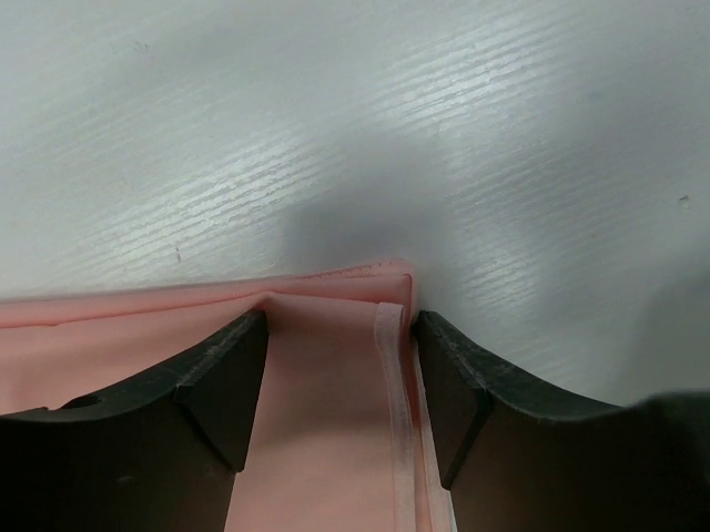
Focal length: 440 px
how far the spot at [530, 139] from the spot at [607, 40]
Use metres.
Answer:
0.034
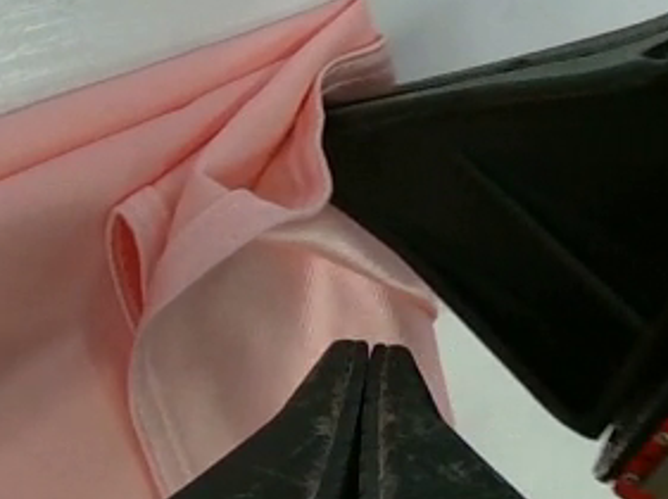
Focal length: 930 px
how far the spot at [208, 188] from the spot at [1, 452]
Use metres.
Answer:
0.058
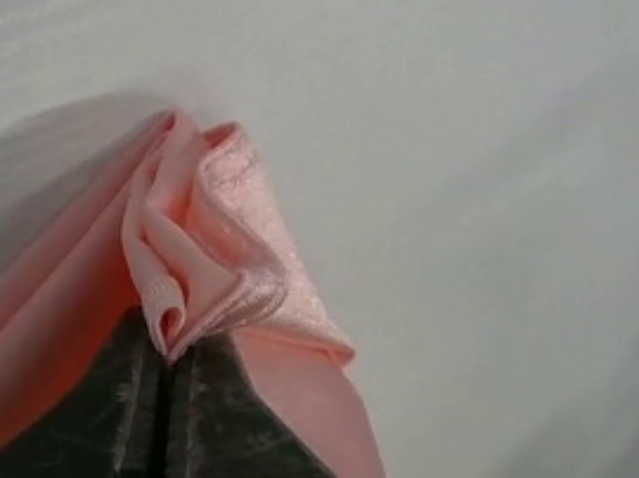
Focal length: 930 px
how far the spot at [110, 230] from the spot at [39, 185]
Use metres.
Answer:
0.014
